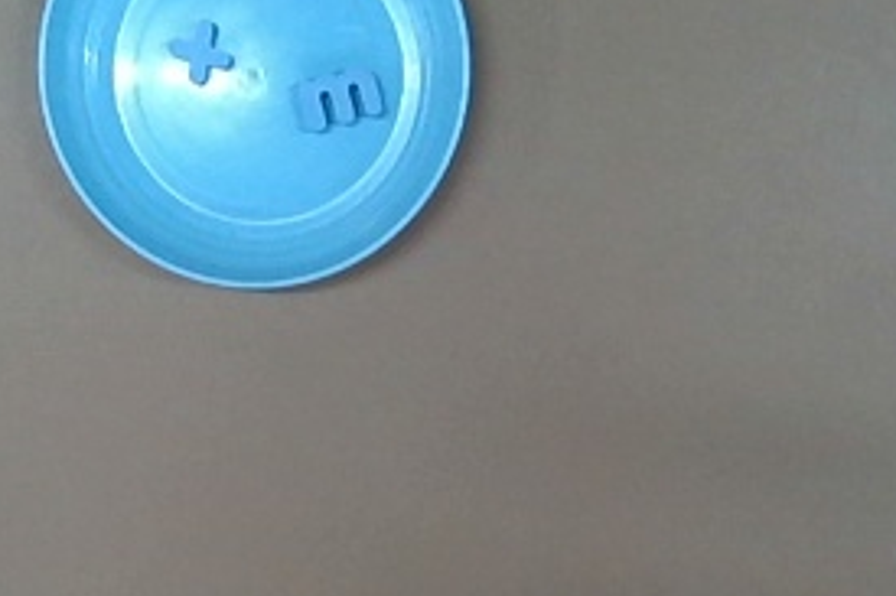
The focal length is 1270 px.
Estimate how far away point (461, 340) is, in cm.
62.5
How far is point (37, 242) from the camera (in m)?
0.62
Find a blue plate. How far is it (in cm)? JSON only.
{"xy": [255, 30], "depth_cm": 59.4}
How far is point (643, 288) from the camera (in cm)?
61.8
